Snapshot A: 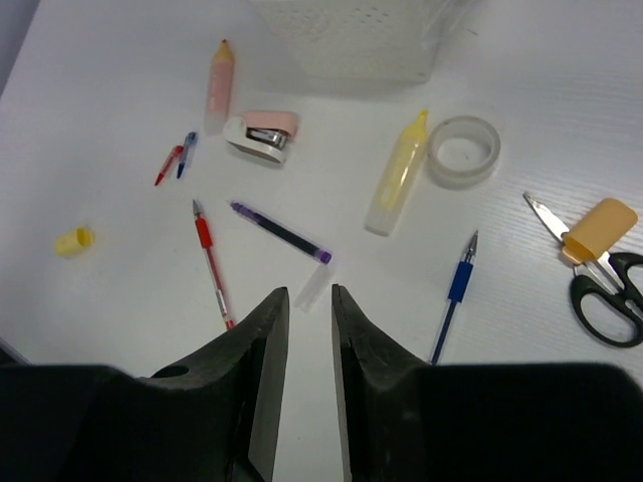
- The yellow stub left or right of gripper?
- Right.
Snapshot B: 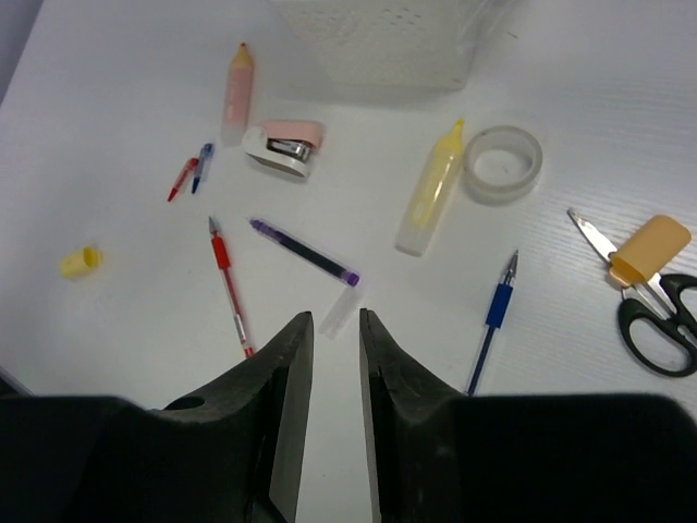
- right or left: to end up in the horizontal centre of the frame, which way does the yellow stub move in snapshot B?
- Left.
